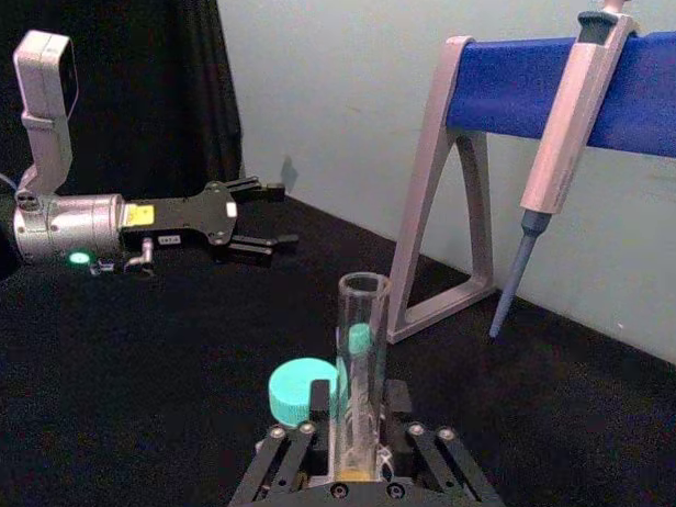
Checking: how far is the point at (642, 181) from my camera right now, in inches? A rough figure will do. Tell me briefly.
The range from the camera to the point at (642, 181) is 15 in.
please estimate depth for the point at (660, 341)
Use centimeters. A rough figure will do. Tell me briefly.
From the lens, the point at (660, 341) is about 40 cm away.
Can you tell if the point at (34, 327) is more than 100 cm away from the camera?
No
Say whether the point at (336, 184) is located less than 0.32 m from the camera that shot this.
No
